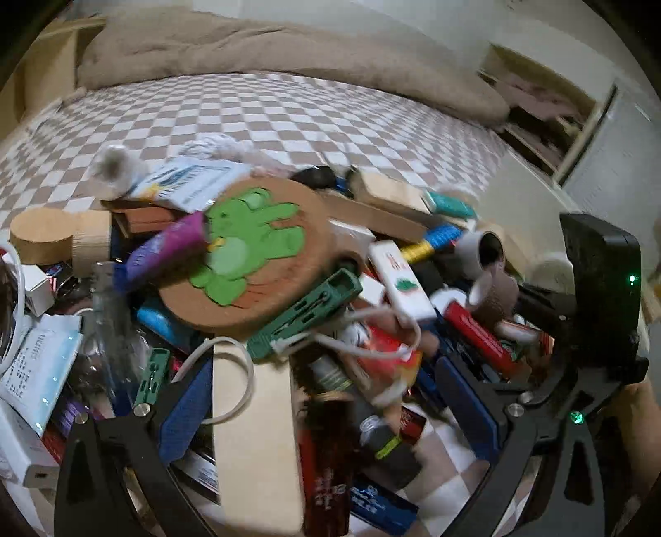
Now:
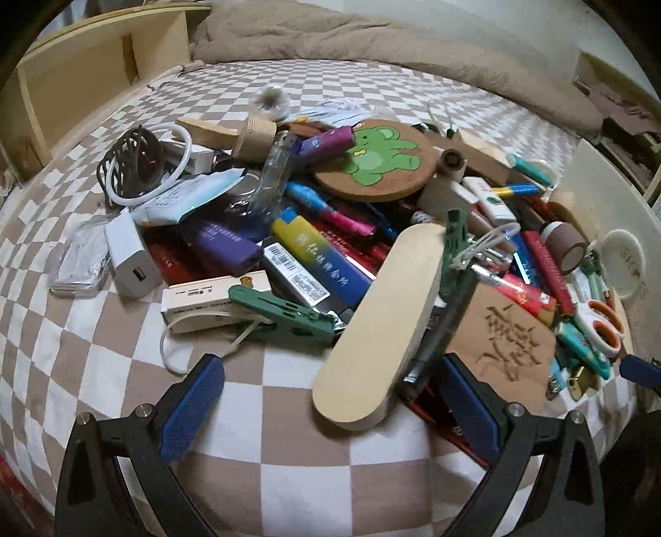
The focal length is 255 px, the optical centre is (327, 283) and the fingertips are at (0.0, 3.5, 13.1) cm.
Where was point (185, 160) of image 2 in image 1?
[21, 309]
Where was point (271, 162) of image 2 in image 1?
[97, 319]
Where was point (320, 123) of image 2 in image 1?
[170, 202]
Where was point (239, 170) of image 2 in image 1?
[76, 319]
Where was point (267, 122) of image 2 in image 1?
[100, 217]
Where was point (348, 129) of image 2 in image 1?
[197, 217]
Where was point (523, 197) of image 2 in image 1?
[444, 249]
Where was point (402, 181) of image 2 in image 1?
[277, 283]
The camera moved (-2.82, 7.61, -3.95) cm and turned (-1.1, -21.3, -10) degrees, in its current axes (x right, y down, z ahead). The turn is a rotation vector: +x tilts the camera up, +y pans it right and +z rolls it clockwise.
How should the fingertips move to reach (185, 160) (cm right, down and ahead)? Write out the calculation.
Match in image 1: (21, 309)
Lens distortion: too large to triangulate
Depth: about 15.1 cm
Right of the camera: about -10.5 cm
Down from the camera: about -9.1 cm
From the fingertips = (right, down, depth) - fingertips = (-10.5, -9.1, 15.1) - (0.0, 3.5, 13.1) = (-10.5, -12.6, 2.0) cm
Between the fingers? no
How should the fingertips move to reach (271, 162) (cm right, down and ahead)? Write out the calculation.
Match in image 1: (97, 319)
Lens distortion: too large to triangulate
Depth: about 15.6 cm
Right of the camera: about -3.8 cm
Down from the camera: about -8.2 cm
From the fingertips = (right, down, depth) - fingertips = (-3.8, -8.2, 15.6) - (0.0, 3.5, 13.1) = (-3.8, -11.7, 2.5) cm
Between the fingers? no
